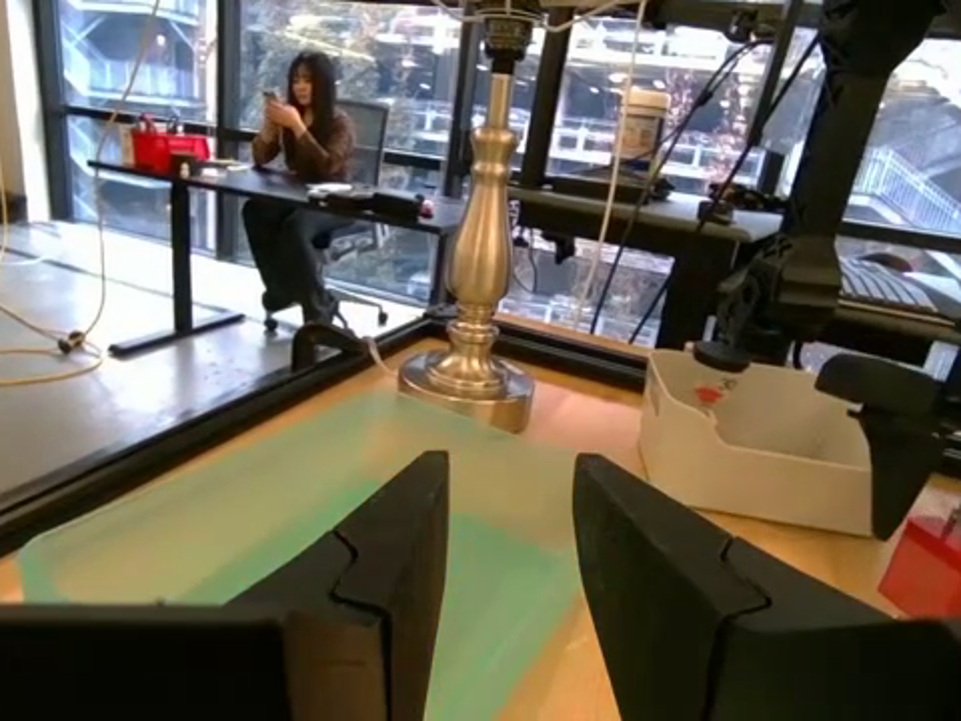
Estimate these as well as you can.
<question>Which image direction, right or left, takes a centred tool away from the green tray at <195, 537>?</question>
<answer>right</answer>
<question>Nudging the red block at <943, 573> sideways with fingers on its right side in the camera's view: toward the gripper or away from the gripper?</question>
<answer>toward the gripper</answer>
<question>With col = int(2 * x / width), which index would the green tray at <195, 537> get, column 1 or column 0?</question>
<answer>column 0</answer>
